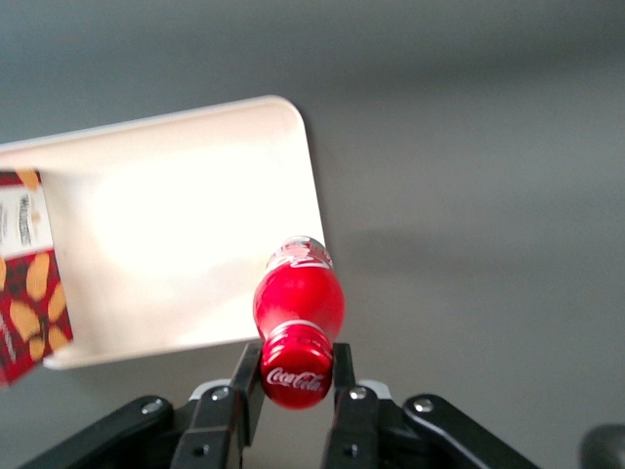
depth reading for the bottle located at 297,303	16.3 centimeters
point 232,203-point 335,379 closer to camera	Point 335,379
point 317,449 or point 151,144 farther away	Point 317,449
point 166,149 camera range	42.3 centimeters
measured depth of point 554,447	48.9 centimeters
point 499,258 z distance from camera	44.5 centimeters
